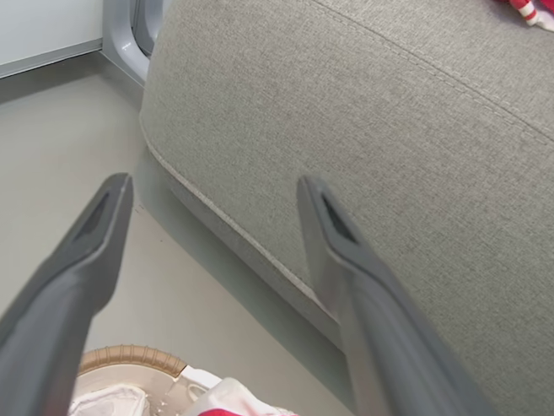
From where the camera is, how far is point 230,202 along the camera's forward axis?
1.331 feet

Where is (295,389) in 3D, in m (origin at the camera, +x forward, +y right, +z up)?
(0.476, 0.020, -0.204)

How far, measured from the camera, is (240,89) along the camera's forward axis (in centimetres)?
34.4

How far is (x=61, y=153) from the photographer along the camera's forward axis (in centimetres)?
55.9

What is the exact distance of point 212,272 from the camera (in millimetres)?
528

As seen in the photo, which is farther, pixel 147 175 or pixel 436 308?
pixel 147 175

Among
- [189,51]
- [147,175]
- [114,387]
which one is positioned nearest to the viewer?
[114,387]

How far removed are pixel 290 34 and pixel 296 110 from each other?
0.187 ft

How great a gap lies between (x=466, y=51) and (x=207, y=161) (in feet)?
0.749

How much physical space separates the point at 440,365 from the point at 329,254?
33 millimetres

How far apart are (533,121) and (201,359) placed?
0.372 metres

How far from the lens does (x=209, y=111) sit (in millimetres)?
372

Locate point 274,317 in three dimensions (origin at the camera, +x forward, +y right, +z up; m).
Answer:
(0.522, -0.004, -0.136)

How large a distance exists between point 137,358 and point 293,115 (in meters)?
0.217

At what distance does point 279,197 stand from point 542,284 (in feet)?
0.626

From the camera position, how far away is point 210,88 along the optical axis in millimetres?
361

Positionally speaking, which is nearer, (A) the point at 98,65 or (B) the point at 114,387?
(B) the point at 114,387

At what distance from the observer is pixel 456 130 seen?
0.286m

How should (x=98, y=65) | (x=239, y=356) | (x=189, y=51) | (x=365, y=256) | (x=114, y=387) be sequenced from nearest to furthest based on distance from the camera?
1. (x=365, y=256)
2. (x=114, y=387)
3. (x=189, y=51)
4. (x=239, y=356)
5. (x=98, y=65)

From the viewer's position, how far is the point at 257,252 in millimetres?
421

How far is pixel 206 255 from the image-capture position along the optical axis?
0.539 metres

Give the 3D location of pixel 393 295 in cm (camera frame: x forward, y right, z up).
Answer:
(8.7, 2.3, -1.7)
